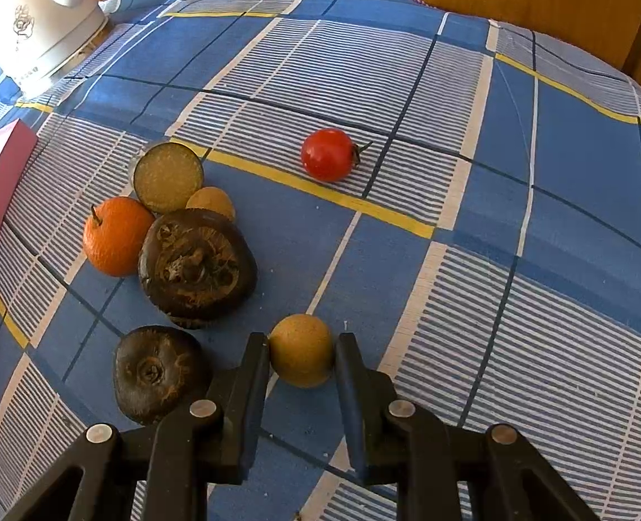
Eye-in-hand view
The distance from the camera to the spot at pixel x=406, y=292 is 0.140 metres.
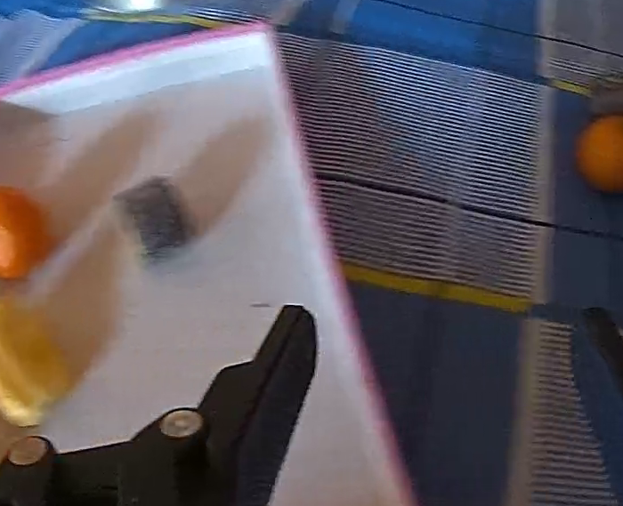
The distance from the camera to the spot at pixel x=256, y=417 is 0.086 metres.
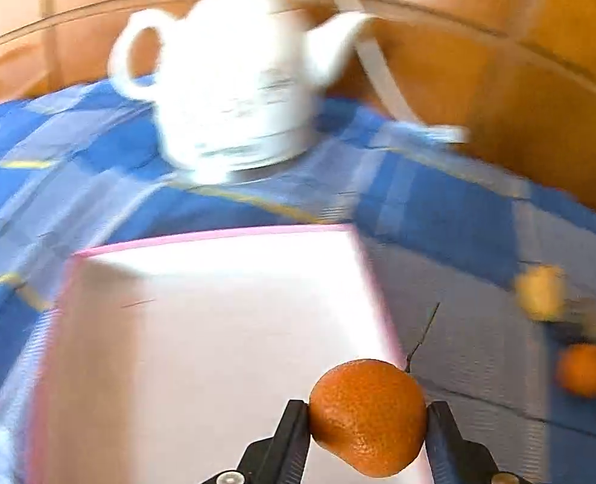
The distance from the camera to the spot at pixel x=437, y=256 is 0.277 metres.
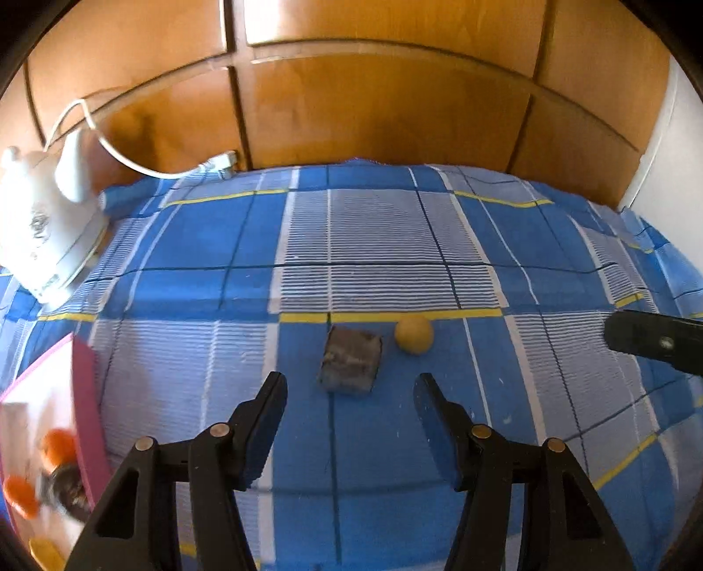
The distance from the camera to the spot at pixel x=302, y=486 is 0.118 metres.
